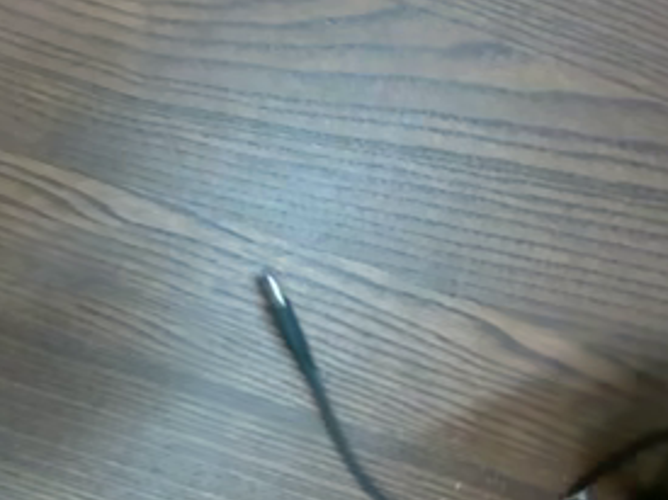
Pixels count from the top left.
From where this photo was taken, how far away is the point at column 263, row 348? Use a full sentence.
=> The point at column 263, row 348 has a depth from the camera of 36.7 cm.
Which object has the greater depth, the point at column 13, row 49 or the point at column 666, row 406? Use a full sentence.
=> In this photo, of the point at column 13, row 49 and the point at column 666, row 406, the more distant one is the point at column 666, row 406.
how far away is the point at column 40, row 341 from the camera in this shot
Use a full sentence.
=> The distance from the camera to the point at column 40, row 341 is 33.8 cm.
